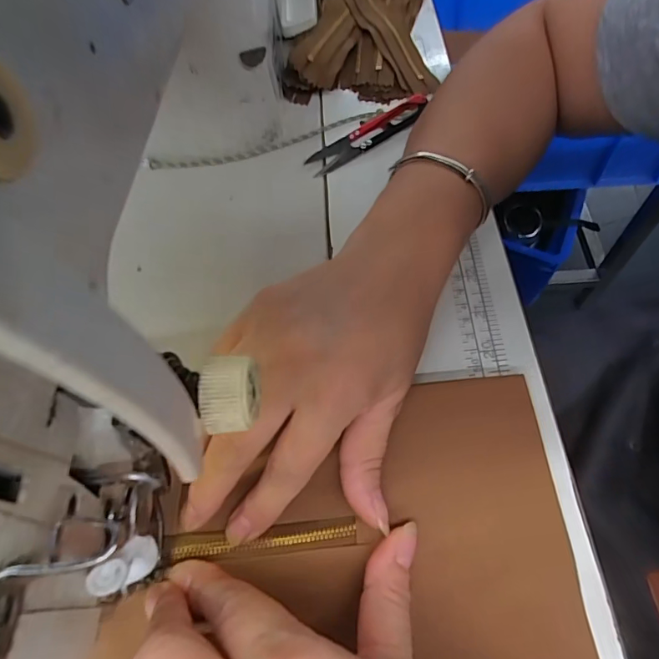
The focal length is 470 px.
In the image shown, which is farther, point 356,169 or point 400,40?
point 400,40

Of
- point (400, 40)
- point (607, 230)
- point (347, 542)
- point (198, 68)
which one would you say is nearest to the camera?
point (347, 542)

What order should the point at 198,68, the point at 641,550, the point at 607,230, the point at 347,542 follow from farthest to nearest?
the point at 607,230
the point at 641,550
the point at 198,68
the point at 347,542

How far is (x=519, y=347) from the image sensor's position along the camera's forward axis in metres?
0.258

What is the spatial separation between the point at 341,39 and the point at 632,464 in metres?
0.416

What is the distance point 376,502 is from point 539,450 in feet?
0.272

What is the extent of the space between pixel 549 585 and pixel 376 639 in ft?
0.257

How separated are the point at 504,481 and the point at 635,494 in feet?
0.654

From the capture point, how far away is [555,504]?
21.2cm

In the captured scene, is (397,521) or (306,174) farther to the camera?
(306,174)

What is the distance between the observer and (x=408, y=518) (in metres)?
0.223

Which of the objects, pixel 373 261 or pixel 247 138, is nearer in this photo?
pixel 373 261

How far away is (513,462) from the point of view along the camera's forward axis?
0.224 metres

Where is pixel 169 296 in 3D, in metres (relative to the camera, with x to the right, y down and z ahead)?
(-0.098, -0.022, 0.304)

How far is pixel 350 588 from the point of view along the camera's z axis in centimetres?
21.3

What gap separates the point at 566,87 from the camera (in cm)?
28.1

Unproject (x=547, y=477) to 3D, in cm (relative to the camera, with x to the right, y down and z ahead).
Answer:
(10.3, 6.9, 21.7)

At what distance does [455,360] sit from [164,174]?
0.791 ft

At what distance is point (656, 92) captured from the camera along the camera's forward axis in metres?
0.236

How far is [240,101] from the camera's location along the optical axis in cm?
31.0

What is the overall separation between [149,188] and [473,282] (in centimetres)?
22.8

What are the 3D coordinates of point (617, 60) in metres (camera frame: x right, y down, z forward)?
(0.164, -0.153, 0.244)

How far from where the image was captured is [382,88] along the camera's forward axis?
361 millimetres
